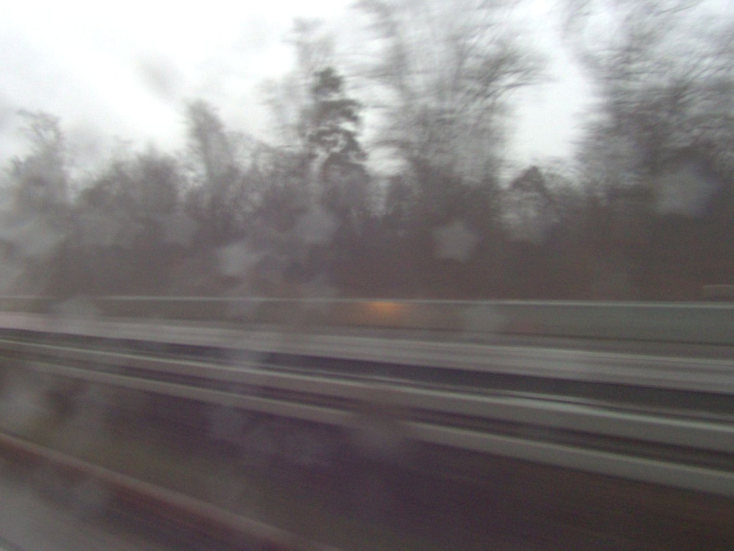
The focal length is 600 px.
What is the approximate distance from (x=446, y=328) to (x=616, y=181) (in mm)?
29130

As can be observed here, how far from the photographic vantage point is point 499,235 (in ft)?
103

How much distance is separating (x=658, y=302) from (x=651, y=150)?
28.9 meters

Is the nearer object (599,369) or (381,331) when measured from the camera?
(599,369)

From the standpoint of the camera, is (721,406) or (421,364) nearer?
(721,406)

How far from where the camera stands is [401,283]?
12.9 feet

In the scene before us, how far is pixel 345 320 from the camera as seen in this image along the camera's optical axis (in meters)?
4.20

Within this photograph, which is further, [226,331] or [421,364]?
[226,331]

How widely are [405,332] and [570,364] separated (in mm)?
981

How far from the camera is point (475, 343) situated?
12.7 ft

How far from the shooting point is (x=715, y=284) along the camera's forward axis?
3088mm

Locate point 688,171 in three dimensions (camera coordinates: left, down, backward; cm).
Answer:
(-1393, -446, -2881)

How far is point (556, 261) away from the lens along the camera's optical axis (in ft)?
102

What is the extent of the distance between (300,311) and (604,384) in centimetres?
202

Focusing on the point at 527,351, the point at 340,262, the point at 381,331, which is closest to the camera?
the point at 527,351

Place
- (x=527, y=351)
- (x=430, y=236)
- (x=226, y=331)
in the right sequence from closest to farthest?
(x=527, y=351) → (x=226, y=331) → (x=430, y=236)

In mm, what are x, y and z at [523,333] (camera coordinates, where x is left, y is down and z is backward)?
(-866, 318, -3551)

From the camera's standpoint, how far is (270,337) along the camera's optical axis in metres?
4.56

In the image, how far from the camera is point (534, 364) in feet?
13.0

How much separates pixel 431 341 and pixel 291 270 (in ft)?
4.01

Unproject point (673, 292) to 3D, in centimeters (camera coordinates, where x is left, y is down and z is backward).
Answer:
(-152, 9, -328)

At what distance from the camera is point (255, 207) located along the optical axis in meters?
4.57

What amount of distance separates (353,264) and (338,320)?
442mm
